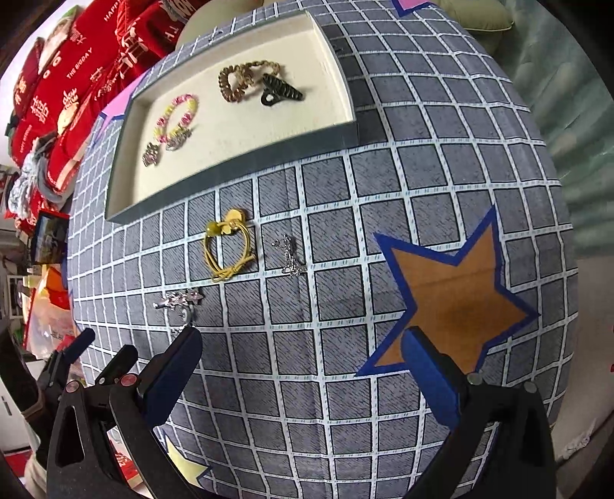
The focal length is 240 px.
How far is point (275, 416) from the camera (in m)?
0.172
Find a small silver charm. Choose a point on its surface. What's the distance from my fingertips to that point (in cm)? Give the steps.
Where the fingertips would meet: at (302, 327), depth ~ 12.9 cm
Small silver charm: at (292, 267), depth ~ 17.5 cm
Ahead = object depth - fingertip depth = 17.5 - 12.9 = 4.6 cm
Right of the fingertips ~ -0.7 cm
Down from the fingertips ~ -3.2 cm
Distance = sqrt(ahead**2 + right**2 + down**2) = sqrt(4.6**2 + (-0.7)**2 + (-3.2)**2) = 5.6 cm
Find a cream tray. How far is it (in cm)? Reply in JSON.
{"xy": [235, 139], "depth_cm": 19.4}
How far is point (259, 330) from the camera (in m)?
0.180
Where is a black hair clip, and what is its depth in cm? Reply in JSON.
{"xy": [276, 89], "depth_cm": 16.4}
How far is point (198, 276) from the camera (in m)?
0.199
